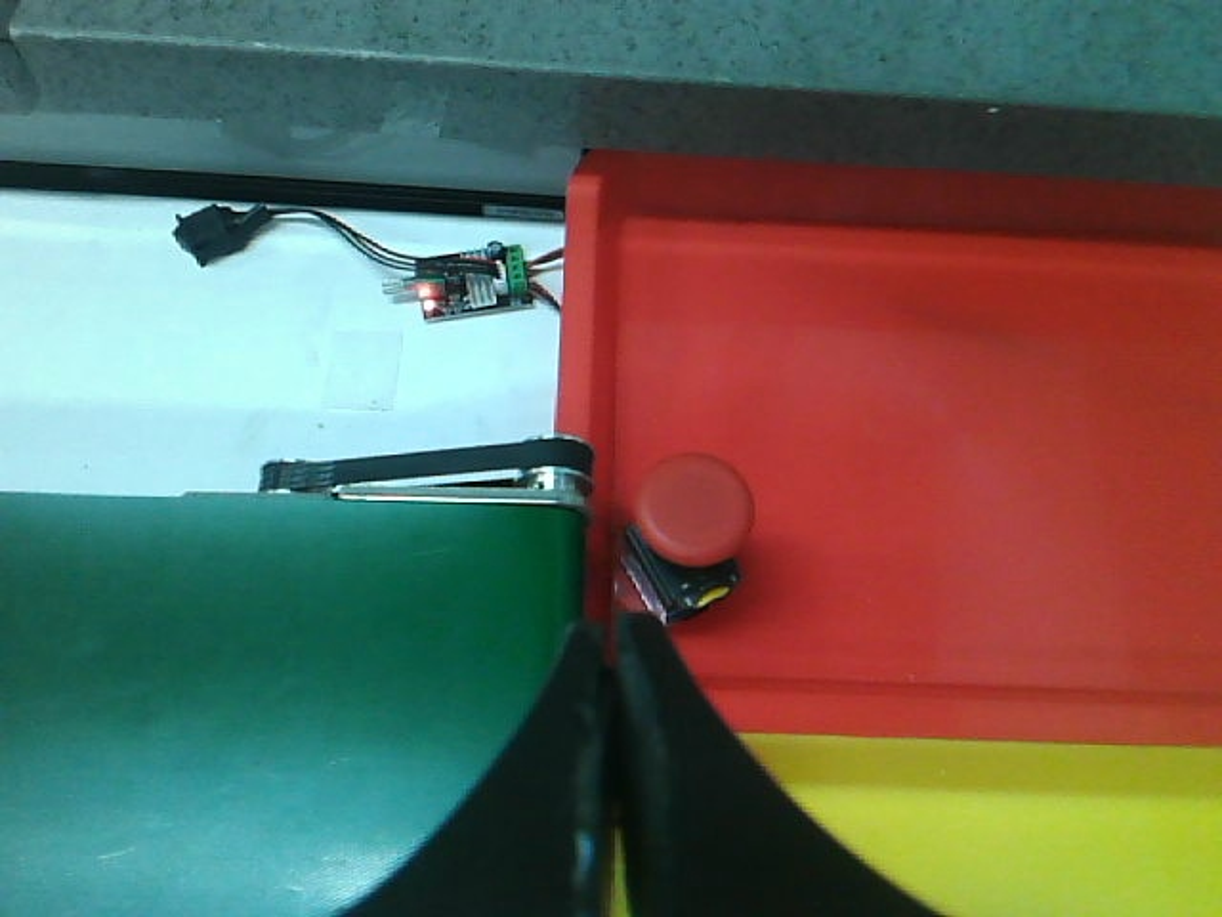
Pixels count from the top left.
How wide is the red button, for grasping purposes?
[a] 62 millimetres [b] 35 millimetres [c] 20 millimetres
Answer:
b
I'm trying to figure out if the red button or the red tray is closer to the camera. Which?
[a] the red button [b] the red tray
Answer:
a
